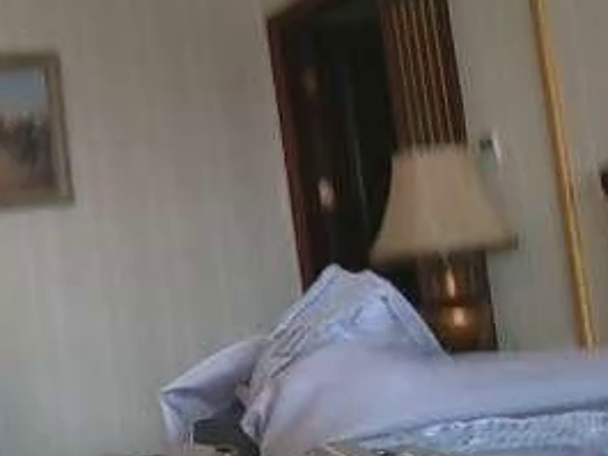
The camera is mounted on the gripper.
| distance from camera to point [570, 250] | 2.65 metres. |
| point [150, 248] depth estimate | 3.70 metres. |
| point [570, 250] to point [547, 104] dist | 0.42 metres. |
